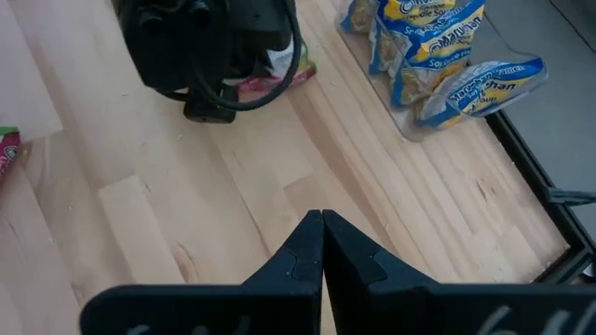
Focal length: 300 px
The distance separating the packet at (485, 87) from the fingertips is 360 mm.
